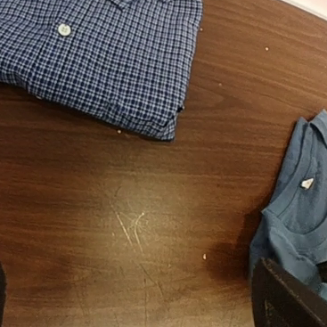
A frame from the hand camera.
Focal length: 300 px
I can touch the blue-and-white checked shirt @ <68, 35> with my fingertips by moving 59 mm to the left, 50 mm up and 231 mm forward.
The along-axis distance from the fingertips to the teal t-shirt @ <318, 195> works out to 187 mm.
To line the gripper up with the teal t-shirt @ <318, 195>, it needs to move 236 mm to the right.
